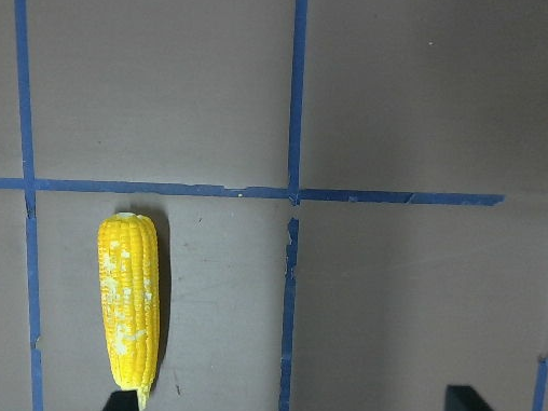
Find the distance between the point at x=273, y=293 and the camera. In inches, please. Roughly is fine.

The z-distance from the camera to the point at x=273, y=293 is 18 in.

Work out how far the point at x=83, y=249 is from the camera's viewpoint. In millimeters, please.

The point at x=83, y=249 is at a depth of 452 mm.

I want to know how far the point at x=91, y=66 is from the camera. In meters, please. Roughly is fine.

Seen from the camera, the point at x=91, y=66 lies at a depth of 0.43 m.

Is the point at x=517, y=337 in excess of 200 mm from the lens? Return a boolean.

True

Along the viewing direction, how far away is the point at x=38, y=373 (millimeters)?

In camera coordinates, the point at x=38, y=373 has a depth of 469 mm.

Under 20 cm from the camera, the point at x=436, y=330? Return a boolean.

False

